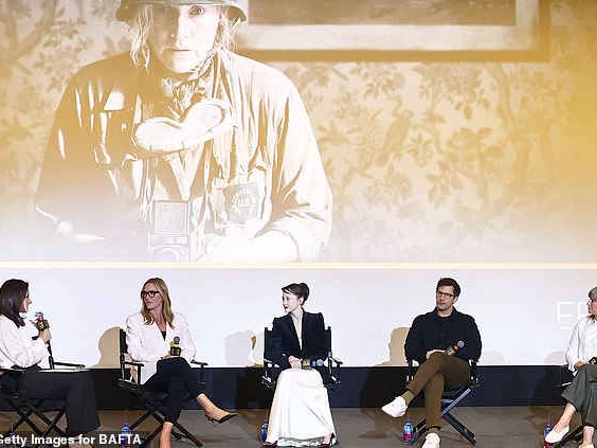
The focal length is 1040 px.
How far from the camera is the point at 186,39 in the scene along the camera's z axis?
728cm

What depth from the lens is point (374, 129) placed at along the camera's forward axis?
290 inches

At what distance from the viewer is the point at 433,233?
24.2ft

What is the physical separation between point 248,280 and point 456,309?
4.77 feet

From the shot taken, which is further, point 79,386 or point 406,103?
point 406,103

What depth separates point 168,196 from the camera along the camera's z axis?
7.23 m

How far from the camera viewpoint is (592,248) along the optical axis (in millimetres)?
7453

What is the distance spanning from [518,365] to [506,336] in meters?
0.23

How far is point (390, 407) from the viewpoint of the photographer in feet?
19.7

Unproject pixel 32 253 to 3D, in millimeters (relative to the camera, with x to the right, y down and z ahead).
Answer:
(-1823, 203, 7161)

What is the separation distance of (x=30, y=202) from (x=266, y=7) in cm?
213

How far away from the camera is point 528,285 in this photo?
743cm

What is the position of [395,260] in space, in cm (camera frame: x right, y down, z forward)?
(68, 25, 735)

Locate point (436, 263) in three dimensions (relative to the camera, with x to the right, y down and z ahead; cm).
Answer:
(98, 28, 737)

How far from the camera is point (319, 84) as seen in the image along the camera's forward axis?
7.34m

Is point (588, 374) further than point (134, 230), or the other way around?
point (134, 230)

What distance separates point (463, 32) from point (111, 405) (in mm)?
3594

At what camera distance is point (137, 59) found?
23.8 ft

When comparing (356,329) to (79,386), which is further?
(356,329)

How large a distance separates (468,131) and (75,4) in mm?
2887

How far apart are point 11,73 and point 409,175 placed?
2.85 m
